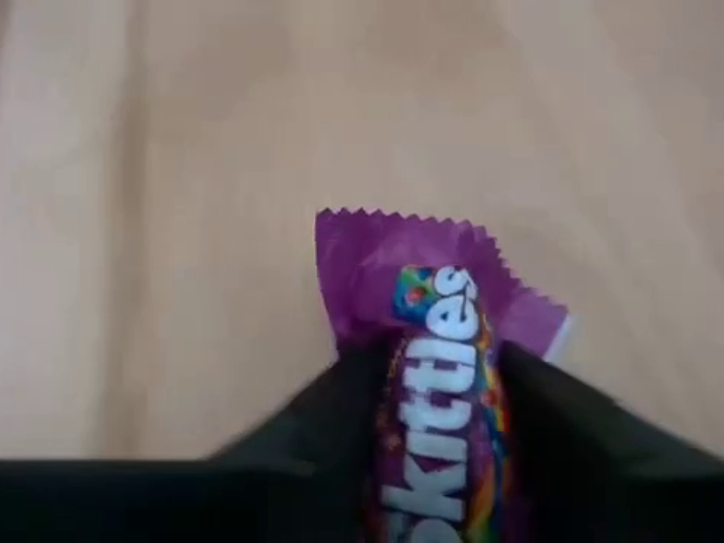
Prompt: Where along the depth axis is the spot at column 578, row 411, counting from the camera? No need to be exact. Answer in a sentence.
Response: From where the picture was taken, the spot at column 578, row 411 is about 3 in away.

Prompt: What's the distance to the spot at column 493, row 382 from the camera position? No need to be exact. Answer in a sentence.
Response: Seen from the camera, the spot at column 493, row 382 lies at a depth of 3 in.

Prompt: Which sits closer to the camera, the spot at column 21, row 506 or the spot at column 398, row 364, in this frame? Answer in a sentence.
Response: Of the spot at column 21, row 506 and the spot at column 398, row 364, the camera is closer to the spot at column 21, row 506.

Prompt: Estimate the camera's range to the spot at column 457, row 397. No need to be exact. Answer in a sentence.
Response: The depth of the spot at column 457, row 397 is 3 in.

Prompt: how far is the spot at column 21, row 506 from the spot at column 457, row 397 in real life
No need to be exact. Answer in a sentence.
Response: The spot at column 21, row 506 lies at a distance from the spot at column 457, row 397 of about 2 in.

